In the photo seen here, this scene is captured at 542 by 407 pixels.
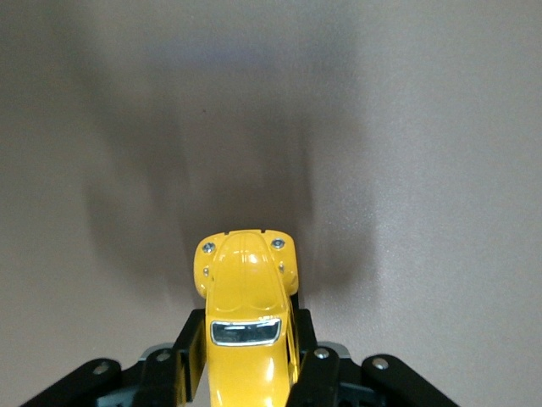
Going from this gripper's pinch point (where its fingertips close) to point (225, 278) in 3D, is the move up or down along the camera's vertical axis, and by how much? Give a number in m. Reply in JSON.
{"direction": "up", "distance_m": 0.031}

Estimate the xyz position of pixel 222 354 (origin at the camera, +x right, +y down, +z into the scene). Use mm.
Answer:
(-19, 56, 123)

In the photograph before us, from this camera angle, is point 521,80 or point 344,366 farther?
point 521,80

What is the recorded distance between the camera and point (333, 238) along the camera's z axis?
0.507ft

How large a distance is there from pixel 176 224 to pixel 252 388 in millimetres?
81

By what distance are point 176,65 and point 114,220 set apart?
8.1cm

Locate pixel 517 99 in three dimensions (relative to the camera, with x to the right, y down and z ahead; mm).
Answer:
(104, -45, 138)

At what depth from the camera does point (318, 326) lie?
0.162 meters

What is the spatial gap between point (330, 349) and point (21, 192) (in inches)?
6.52

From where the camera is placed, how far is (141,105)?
6.00 inches

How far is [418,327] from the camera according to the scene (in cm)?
15.7

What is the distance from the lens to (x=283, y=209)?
155 millimetres

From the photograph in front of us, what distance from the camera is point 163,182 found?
0.516ft

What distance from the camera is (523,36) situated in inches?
5.30

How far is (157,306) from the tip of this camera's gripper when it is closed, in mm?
49

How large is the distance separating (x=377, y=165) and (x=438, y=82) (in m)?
0.043

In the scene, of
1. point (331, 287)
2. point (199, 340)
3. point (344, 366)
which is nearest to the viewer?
point (344, 366)

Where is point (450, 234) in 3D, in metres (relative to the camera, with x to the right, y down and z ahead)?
(0.081, 0.014, 0.149)

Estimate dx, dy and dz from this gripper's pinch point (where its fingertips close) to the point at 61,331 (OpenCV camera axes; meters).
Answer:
(-0.103, 0.008, 0.010)

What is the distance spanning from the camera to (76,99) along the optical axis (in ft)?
0.507

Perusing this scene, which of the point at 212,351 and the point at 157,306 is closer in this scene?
the point at 212,351

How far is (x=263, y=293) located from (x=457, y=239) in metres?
0.093

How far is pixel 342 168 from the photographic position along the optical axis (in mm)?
149

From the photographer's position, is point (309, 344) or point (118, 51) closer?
point (309, 344)

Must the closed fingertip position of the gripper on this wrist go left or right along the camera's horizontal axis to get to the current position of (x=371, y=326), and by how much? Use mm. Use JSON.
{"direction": "right", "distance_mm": 59}

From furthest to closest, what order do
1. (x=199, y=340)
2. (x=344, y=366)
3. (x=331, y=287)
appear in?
1. (x=331, y=287)
2. (x=199, y=340)
3. (x=344, y=366)

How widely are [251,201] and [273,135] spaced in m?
0.032
